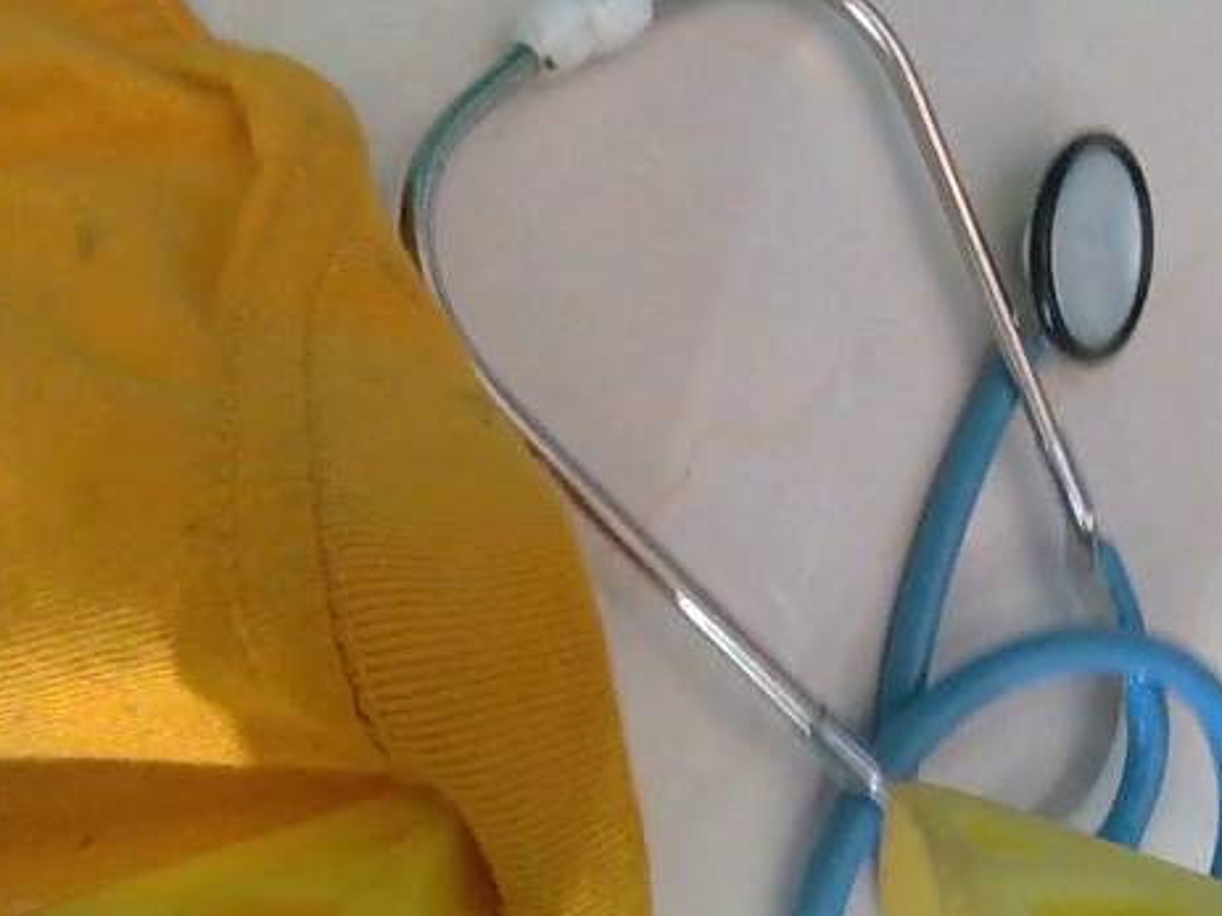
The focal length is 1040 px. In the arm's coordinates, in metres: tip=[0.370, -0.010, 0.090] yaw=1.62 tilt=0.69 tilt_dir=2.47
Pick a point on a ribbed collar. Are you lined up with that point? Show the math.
Ribbed collar: pixel (476, 700)
Spot straight below the gripper: (463, 696)
Gap right in the image ≈ -0.020 m
Gap up in the image ≈ 0.013 m
Image right, in the arm's axes = (cos(yaw), sin(yaw)) = (cos(1.62), sin(1.62)) = (-0.049, 0.999)
Image up, in the arm's axes = (-sin(yaw), cos(yaw)) = (-0.999, -0.049)
Move = gap right * image right + gap up * image up = -0.020 * (-0.049, 0.999) + 0.013 * (-0.999, -0.049) = (-0.012, -0.021) m
Goal = tip + move = (0.370, -0.010) + (-0.012, -0.021) = (0.358, -0.031) m
Distance to move = sqrt((-0.012)^2 + (-0.021)^2) = 0.024 m
Lined up (within 0.02 m)? 0.024 >= 0.02, so no
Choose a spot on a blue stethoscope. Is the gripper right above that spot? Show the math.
Blue stethoscope: pixel (925, 595)
Spot straight below the gripper: (463, 696)
Gap right in the image ≈ 0.087 m
Gap up in the image ≈ 0.012 m
Image right, in the arm's axes = (cos(yaw), sin(yaw)) = (cos(1.62), sin(1.62)) = (-0.049, 0.999)
Image up, in the arm's axes = (-sin(yaw), cos(yaw)) = (-0.999, -0.049)
Move = gap right * image right + gap up * image up = 0.087 * (-0.049, 0.999) + 0.012 * (-0.999, -0.049) = (-0.016, 0.086) m
Goal = tip + move = (0.370, -0.010) + (-0.016, 0.086) = (0.354, 0.076) m
Distance to move = sqrt((-0.016)^2 + 0.086^2) = 0.087 m
Lined up (within 0.02 m)? 0.087 >= 0.02, so no
